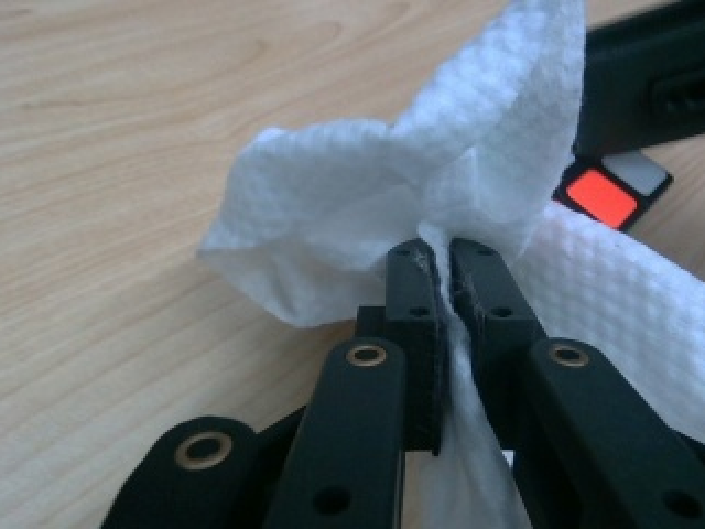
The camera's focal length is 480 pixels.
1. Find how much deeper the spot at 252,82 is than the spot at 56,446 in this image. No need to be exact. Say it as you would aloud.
nine centimetres
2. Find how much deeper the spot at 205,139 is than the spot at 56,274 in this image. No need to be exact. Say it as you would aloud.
four centimetres
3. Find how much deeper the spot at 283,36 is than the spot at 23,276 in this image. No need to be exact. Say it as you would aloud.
eight centimetres
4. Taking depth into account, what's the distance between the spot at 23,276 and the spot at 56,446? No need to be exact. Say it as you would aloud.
five centimetres
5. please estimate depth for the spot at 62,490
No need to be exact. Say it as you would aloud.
eleven centimetres
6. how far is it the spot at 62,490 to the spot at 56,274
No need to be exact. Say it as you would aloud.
six centimetres
